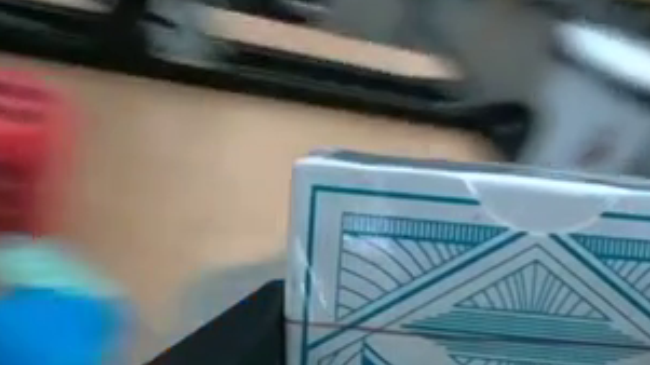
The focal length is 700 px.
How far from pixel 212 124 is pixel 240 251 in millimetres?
155

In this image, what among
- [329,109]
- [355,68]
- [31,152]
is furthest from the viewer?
[355,68]

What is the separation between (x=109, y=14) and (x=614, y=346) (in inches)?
23.94

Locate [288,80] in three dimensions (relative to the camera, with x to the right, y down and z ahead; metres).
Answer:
(-0.032, -0.098, 0.696)

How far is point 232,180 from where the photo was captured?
1.870 feet

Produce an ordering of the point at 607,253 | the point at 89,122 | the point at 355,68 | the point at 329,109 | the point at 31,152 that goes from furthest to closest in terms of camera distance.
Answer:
the point at 355,68
the point at 329,109
the point at 89,122
the point at 31,152
the point at 607,253

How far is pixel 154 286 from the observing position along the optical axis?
0.457 meters

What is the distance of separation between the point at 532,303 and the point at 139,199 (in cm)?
45.5

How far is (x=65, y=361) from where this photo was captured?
35.6cm

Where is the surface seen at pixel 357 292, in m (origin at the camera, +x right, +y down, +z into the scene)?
(0.005, 0.014, 0.091)

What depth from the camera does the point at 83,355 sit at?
361mm

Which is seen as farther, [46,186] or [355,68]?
[355,68]

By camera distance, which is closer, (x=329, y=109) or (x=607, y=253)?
(x=607, y=253)

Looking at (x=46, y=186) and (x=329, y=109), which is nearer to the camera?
(x=46, y=186)

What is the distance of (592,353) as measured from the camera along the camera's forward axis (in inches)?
3.38

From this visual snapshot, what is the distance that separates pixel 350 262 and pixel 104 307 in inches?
12.67

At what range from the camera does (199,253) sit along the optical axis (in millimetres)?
493

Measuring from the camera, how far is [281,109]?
0.683 m

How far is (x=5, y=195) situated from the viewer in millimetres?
427

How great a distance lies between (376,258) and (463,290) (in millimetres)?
12

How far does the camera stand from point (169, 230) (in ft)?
1.646

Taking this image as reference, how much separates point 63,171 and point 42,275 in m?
0.103

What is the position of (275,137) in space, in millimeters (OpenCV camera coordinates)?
(-40, -40, 640)
